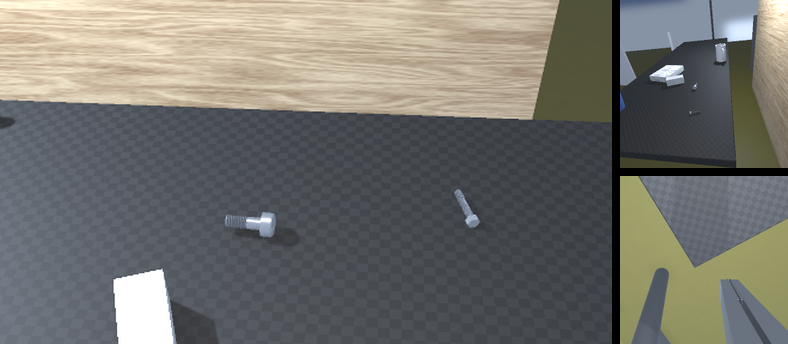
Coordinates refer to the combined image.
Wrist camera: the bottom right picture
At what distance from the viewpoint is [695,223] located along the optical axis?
0.874 feet

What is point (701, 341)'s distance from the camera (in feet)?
4.40

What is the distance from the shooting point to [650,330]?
0.65 metres

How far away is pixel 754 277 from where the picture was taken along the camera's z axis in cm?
118.9

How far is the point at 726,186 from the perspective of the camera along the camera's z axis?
0.25 m

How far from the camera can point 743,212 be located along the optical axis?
26.8 cm
